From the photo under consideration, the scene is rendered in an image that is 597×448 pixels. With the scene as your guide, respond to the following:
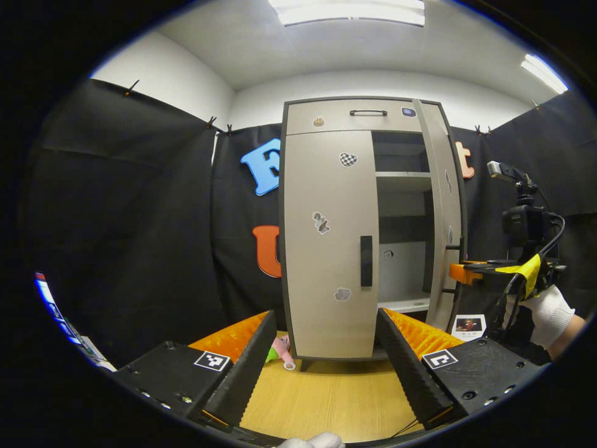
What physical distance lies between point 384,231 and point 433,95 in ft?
5.082

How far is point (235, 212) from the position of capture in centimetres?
108.0

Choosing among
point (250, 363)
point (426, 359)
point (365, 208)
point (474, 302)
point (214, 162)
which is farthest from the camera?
point (214, 162)

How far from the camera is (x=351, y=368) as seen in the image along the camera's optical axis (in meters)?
0.570

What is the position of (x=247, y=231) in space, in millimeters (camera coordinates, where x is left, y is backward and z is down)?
(279, -1065, 47)

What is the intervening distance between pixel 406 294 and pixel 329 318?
1.315ft

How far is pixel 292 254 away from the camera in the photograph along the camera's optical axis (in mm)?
535

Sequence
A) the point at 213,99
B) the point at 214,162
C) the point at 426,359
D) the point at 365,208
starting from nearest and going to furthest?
the point at 426,359, the point at 365,208, the point at 214,162, the point at 213,99

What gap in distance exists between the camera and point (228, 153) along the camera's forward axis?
1114mm

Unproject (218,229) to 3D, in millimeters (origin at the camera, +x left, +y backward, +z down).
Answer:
(466, -1091, 33)

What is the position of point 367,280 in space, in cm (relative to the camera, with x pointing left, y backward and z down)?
(-17.4, -47.2, 16.8)

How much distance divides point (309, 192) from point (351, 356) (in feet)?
1.979

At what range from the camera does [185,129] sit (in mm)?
855

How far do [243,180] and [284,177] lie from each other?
0.628 meters

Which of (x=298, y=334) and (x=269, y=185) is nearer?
(x=298, y=334)

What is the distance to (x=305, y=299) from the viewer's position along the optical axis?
0.527 meters

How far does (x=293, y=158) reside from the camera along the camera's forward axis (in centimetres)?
54.1

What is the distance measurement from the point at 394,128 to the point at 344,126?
0.150 metres

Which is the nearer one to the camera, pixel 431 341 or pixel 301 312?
pixel 431 341

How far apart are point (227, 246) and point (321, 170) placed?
0.788m

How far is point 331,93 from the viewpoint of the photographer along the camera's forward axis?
1.359m

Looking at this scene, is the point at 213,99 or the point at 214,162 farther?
the point at 213,99

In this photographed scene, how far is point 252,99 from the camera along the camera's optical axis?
1554mm
